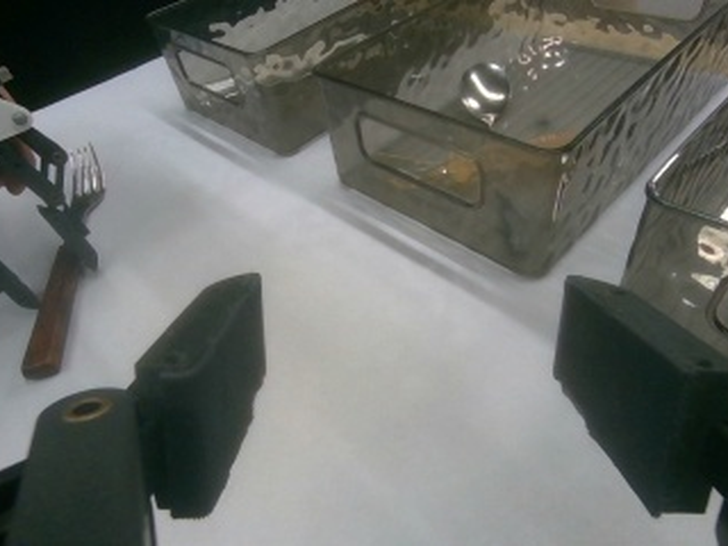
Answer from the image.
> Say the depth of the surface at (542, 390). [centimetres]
20.7
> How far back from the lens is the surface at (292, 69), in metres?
0.324
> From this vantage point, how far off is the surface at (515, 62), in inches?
16.0
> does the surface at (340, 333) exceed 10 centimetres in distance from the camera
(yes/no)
Yes.
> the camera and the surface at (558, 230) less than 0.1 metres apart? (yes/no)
No.
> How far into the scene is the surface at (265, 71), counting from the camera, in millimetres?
313
